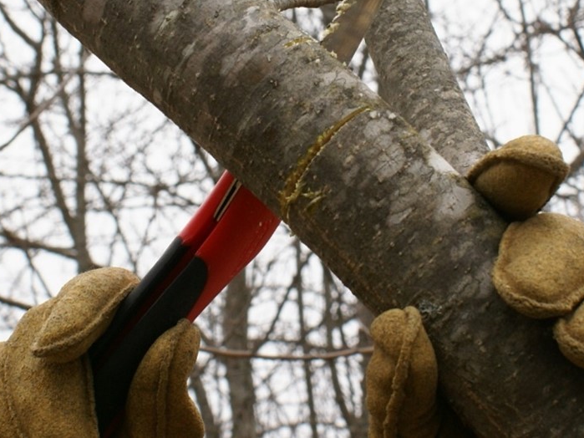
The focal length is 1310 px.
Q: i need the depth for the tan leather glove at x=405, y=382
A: 49.3 cm
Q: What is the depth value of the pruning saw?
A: 55.6 cm
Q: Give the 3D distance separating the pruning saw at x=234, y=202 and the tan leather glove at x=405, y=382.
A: 11.2 cm
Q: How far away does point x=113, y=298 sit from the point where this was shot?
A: 55.3 cm
